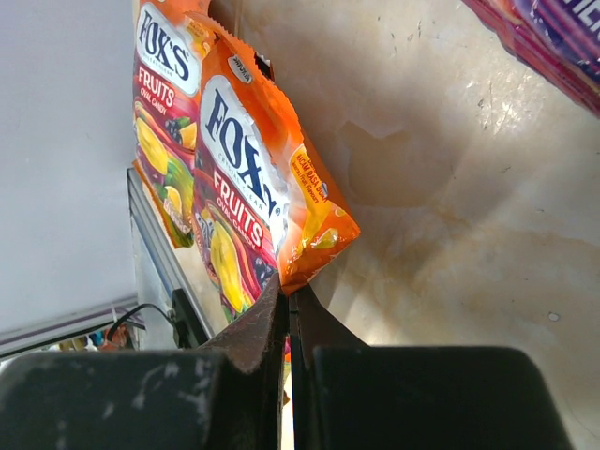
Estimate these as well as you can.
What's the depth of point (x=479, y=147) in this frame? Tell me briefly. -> It's 9.5 cm away.
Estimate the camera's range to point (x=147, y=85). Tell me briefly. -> I'd estimate 24.7 cm.
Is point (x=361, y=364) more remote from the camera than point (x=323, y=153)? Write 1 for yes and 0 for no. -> 0
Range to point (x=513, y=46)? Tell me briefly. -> Looks like 7.8 cm.
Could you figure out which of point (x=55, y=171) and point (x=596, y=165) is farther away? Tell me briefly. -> Looks like point (x=55, y=171).
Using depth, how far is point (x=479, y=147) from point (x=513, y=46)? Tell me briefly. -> Roughly 2.5 cm.
